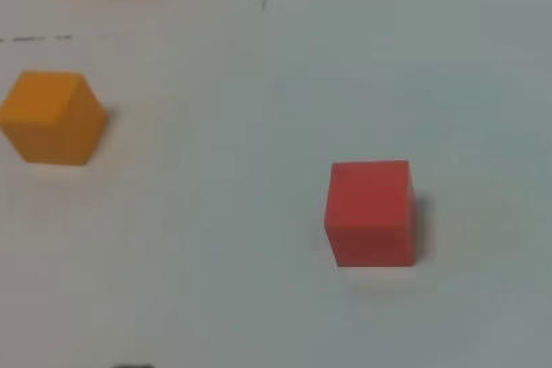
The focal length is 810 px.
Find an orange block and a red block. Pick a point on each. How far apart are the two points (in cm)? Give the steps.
Orange block: at (50, 115), depth ~ 46.8 cm
Red block: at (371, 202), depth ~ 39.8 cm
Offset across the image ~ 19.1 cm
Depth offset = 46.8 - 39.8 = 7.0 cm
Straight-line distance = sqrt(offset across the image**2 + depth offset**2) = sqrt(19.1**2 + 7.0**2) = 20.3 cm
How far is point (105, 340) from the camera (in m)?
0.413
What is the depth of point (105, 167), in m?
0.490
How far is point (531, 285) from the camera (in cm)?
40.4
